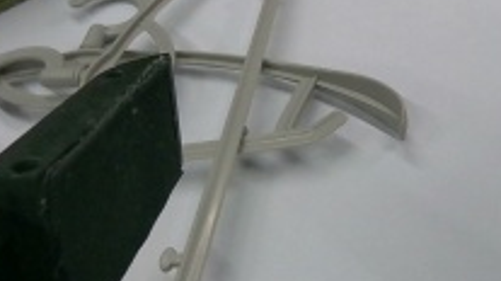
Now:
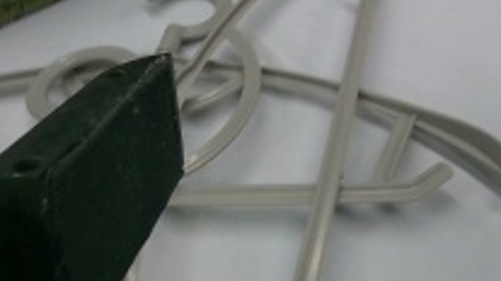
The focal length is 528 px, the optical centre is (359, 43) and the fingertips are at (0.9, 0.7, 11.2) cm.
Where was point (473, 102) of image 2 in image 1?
[371, 62]
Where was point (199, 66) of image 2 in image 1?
[116, 56]
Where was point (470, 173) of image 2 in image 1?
[365, 120]
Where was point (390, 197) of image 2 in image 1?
[287, 143]
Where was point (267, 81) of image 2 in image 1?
[182, 63]
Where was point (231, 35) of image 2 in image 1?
[149, 28]
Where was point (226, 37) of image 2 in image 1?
[144, 30]
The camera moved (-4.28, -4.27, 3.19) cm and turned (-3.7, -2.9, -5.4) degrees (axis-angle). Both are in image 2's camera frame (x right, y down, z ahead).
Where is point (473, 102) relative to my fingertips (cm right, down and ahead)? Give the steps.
In image 1: (371, 62)
Lens distortion: small
Corrected for the turn = (371, 62) rotated by (3.7, 2.9, 5.4) degrees = (398, 30)
Disparity in x = 398 - 473 = -75 px
Pixels from centre = 398 - 359 = 39 px
Depth = (focal length · move right - pixels from centre · move ahead) / disparity = (528 · (-4.28) - 39 · 3.19) / (-75) = (-2259.84 - 124.41) / (-75) = -2384.25 / (-75) = 31.8 cm
Right of the camera = (x - centre x) · depth / focal length = (473 - 359) · 31.8 / 528 = 6.9 cm
Down from the camera = (y - centre y) · depth / focal length = (102 - 43) · 31.8 / 528 = 3.6 cm
From the fingertips = (right, down, depth) - fingertips = (6.9, 3.6, 31.8) - (0.9, 0.7, 11.2) = (6.0, 2.9, 20.6) cm
Between the fingers? no
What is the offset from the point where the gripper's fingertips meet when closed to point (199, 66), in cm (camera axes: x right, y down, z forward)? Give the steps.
In image 1: (116, 56)
Lens distortion: small
Corrected for the turn = (116, 56) rotated by (3.7, 2.9, 5.4) degrees = (149, 1)
Disparity in y = 1 - 66 = -65 px
Pixels from centre = 1 - 43 = -42 px
Depth = (focal length · move down - pixels from centre · move ahead) / disparity = (528 · (-4.27) - (-42) · 3.19) / (-65) = (-2254.56 - (-133.98)) / (-65) = -2120.58 / (-65) = 32.6 cm
Right of the camera = (x - centre x) · depth / focal length = (199 - 359) · 32.6 / 528 = -9.9 cm
Down from the camera = (y - centre y) · depth / focal length = (66 - 43) · 32.6 / 528 = 1.4 cm
From the fingertips = (right, down, depth) - fingertips = (-9.9, 1.4, 32.6) - (0.9, 0.7, 11.2) = (-10.8, 0.7, 21.4) cm
Between the fingers? no
